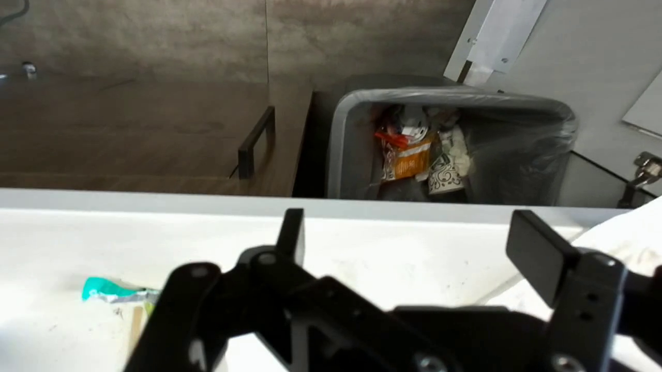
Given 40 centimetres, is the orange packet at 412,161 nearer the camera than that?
No
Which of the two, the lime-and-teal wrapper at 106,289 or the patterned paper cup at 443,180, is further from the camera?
The patterned paper cup
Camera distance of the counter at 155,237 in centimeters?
31.7 centimetres
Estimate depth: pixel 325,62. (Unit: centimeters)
106.8 centimetres
